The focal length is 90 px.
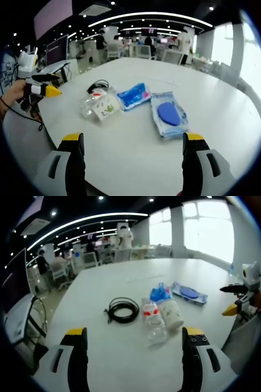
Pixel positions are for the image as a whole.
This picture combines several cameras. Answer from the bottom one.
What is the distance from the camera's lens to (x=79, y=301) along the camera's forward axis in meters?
0.386

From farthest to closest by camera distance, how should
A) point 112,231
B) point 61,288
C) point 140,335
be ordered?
point 112,231
point 61,288
point 140,335

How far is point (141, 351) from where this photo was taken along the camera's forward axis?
18.5 cm

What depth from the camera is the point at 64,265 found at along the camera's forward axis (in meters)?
1.957

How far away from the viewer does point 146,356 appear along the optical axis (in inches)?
6.78

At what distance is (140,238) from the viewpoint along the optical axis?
4789 millimetres

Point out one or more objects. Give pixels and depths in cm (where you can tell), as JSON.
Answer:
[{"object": "white counter", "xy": [102, 281], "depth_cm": 56.8}, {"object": "clear plastic bottle", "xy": [152, 320]}, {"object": "flat wipes pack", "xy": [188, 294], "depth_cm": 36.3}, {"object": "crumpled blue packet", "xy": [160, 293], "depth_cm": 38.1}, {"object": "coiled black cable", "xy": [121, 310]}, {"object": "toppled white paper cup", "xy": [170, 315], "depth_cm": 22.4}]

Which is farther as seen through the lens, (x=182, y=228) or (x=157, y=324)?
(x=182, y=228)

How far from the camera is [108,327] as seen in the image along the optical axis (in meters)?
0.258

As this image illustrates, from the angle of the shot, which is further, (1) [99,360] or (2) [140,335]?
(2) [140,335]

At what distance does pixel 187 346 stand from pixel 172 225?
356.7 cm

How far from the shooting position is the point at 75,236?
3831mm

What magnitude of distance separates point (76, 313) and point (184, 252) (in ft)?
6.263

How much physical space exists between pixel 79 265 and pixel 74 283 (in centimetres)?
322.8

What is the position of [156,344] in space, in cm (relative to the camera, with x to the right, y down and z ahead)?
(6.3, 14.4, 19.9)

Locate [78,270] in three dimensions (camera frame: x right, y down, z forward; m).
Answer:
(-2.419, -0.921, 3.109)

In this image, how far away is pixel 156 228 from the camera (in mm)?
3143

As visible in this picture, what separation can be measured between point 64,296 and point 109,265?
0.667 metres
